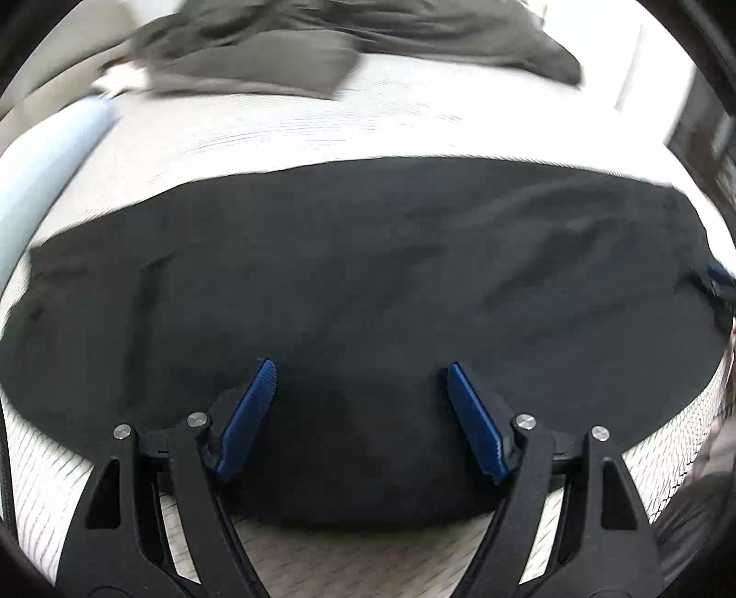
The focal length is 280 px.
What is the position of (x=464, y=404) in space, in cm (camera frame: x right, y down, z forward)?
(3.7, 3.9, 9.4)

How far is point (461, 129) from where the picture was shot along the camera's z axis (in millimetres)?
286

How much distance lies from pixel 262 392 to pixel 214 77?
1.651 ft

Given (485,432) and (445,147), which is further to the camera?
(445,147)

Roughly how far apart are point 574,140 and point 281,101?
45.9 cm

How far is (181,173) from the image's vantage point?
23.2 centimetres

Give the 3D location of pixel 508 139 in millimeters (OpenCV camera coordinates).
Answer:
(182, -198, 283)

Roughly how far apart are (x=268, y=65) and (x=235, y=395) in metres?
0.482

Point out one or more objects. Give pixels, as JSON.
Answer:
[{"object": "pants", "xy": [369, 275]}]

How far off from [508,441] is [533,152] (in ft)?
1.136

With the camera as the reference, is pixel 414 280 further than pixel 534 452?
Yes

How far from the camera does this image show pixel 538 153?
0.270 m

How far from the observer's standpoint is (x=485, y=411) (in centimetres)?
8.0

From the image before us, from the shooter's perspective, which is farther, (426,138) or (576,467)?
(426,138)

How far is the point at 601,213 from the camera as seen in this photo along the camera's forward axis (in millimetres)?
195

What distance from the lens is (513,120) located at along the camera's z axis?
320 mm

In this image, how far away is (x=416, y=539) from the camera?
8.4cm

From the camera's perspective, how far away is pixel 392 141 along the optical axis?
0.261 meters
